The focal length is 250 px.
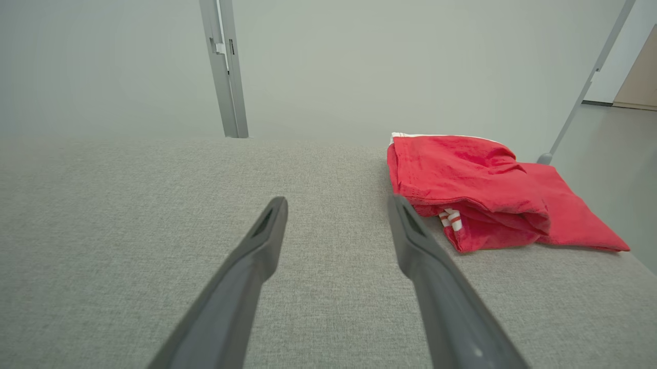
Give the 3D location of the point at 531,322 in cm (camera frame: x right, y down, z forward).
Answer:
(16.0, 10.9, 19.3)

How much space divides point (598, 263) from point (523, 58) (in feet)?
2.021

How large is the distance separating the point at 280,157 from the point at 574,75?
0.829 m

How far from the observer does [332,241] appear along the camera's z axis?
245 mm

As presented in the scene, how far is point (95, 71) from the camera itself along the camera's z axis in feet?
2.207

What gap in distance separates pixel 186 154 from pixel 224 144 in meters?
0.065

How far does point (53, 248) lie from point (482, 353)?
0.330 m

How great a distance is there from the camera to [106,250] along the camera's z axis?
22.1cm

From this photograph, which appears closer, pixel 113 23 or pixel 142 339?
pixel 142 339

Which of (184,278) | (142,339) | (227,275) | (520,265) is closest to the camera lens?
(227,275)

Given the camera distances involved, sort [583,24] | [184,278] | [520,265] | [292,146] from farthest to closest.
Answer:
[583,24] > [292,146] > [520,265] > [184,278]

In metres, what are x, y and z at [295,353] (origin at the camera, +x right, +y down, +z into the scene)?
(-0.022, 0.114, 0.168)

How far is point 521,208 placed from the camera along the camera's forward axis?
0.218 meters

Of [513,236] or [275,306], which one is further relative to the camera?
[513,236]

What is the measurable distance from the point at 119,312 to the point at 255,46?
2.108 feet

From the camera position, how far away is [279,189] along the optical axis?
309mm

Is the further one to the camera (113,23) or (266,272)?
(113,23)

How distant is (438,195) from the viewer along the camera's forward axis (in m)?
0.237

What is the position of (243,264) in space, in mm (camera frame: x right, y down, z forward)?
(-25, 24, 75)

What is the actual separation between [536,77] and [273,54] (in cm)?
70.5

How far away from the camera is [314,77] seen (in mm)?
678

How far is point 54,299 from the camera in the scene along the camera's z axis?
7.19 inches

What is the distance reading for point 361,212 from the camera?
28.2 cm
